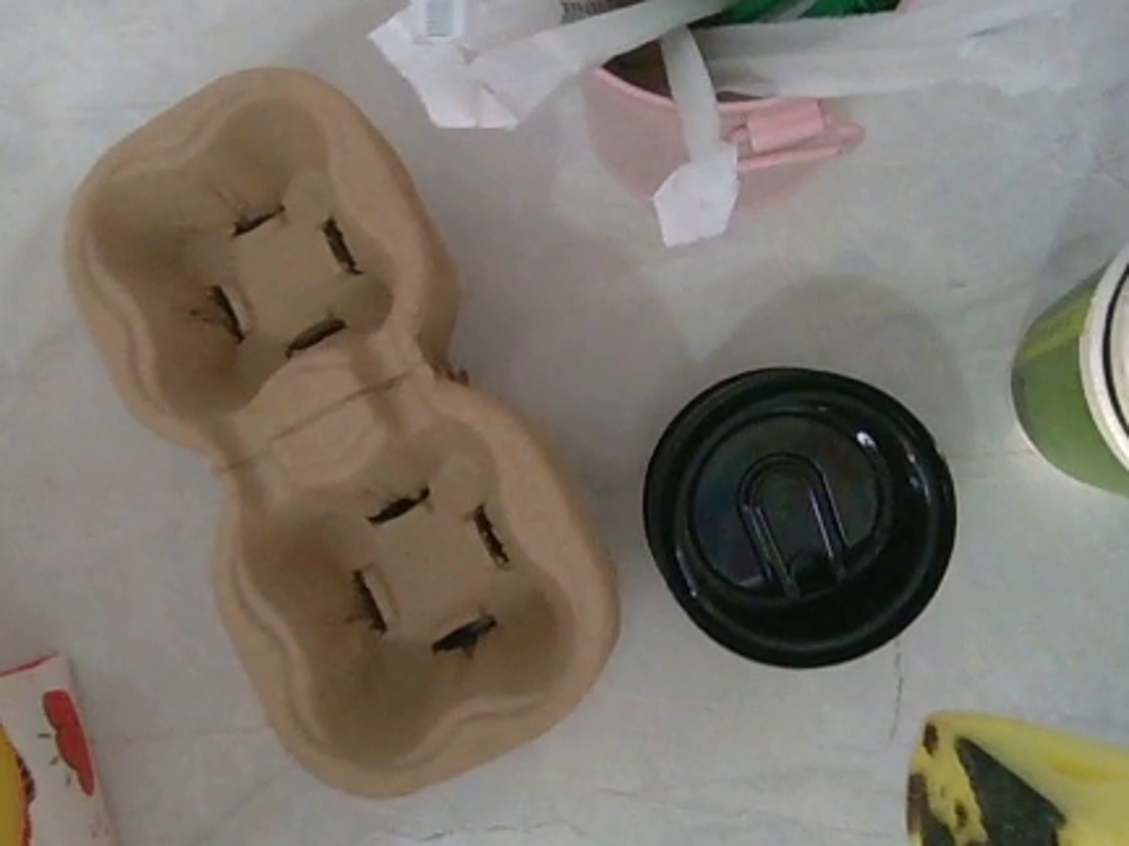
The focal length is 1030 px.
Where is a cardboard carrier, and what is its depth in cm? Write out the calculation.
Position in the image: (333, 437)
Opposite edges: (171, 108), (496, 758)
Size in pixels = sqrt((496 - 171)**2 + (758 - 108)**2) = 727 px
Actual size ~ 21.4 cm
Distance from the camera = focal length * actual size / size in pixels = 1030 * 21.4 / 727 = 30.3 cm
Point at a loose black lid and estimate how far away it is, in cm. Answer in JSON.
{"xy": [798, 515], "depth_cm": 32.4}
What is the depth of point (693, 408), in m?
0.317
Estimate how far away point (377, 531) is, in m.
0.335
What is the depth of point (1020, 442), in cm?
33.7
